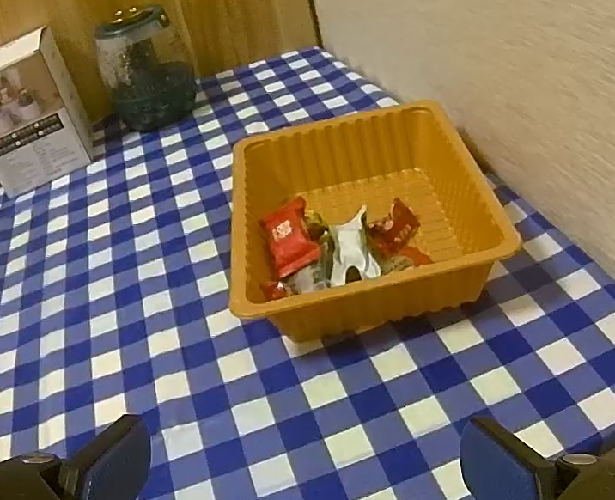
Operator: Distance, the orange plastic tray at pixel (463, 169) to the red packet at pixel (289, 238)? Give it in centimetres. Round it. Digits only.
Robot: 16
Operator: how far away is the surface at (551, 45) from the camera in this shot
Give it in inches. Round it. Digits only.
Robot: 18
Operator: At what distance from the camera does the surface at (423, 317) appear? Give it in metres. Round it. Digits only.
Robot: 0.50
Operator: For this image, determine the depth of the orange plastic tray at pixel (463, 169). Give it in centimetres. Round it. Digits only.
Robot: 54
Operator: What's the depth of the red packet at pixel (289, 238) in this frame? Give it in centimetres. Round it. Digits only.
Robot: 54
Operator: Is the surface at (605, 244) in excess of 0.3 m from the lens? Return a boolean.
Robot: True
